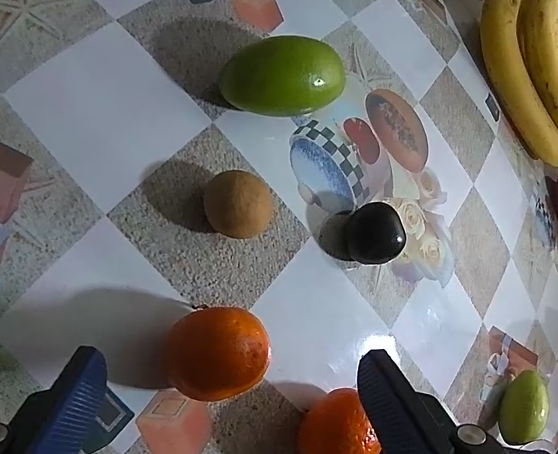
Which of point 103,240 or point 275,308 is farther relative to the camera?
point 275,308

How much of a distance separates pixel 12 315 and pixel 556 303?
408 mm

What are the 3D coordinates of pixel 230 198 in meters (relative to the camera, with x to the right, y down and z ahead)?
(-0.018, -0.010, 0.147)

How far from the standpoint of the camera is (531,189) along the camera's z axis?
1.013ft

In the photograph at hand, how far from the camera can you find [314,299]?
18.2 cm

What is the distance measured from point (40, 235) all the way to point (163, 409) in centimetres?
8.0

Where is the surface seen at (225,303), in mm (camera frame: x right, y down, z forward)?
(-21, 31, 160)

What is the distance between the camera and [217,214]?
5.87 inches

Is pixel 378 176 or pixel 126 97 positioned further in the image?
pixel 378 176

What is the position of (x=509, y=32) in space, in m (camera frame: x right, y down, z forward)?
(0.202, -0.165, 0.278)

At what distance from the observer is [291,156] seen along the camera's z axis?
0.620 ft

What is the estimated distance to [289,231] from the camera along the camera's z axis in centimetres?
18.1

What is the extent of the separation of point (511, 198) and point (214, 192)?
250mm

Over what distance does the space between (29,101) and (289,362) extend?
15.5 centimetres

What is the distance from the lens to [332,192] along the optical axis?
19.7cm

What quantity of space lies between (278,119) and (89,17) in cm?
10.2

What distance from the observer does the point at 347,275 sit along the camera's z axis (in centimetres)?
19.3

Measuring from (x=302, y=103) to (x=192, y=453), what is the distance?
151 mm

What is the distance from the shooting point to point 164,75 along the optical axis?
6.46 inches

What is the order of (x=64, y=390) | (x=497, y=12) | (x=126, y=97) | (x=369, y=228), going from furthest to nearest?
(x=497, y=12) > (x=369, y=228) > (x=126, y=97) > (x=64, y=390)

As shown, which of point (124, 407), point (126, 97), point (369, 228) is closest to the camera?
point (124, 407)

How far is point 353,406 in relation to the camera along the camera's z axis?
148 millimetres

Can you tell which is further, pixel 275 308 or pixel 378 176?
pixel 378 176
